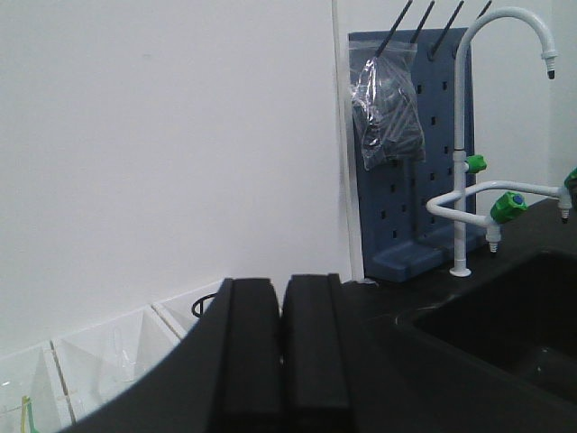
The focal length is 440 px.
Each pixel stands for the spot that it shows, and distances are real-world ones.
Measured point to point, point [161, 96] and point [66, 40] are 6.2 inches apart.
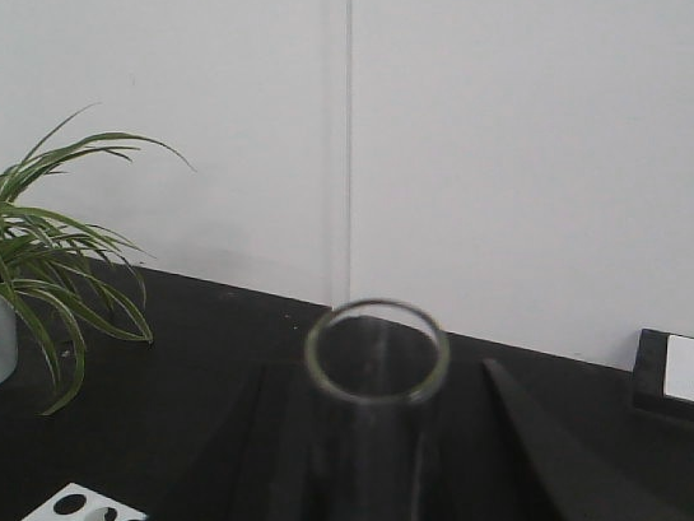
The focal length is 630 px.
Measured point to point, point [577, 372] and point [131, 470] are 22.1 inches apart.
